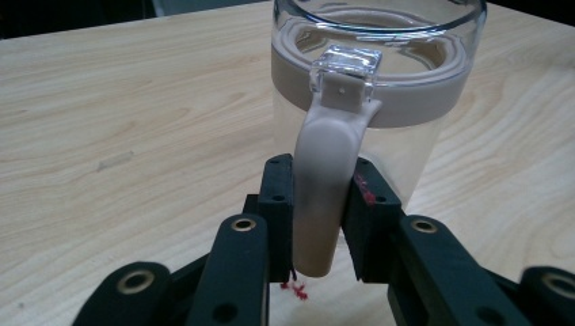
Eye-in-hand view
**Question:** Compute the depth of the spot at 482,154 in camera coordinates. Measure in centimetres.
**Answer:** 20.8 cm.

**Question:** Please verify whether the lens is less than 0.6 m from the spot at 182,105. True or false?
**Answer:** True.

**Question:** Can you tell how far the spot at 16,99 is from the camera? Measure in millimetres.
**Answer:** 247 mm.

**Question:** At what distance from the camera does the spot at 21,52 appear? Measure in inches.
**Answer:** 12.3 in.

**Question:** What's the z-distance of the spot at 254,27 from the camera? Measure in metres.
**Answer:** 0.372 m.

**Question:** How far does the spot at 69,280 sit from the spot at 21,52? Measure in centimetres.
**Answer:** 30.5 cm.

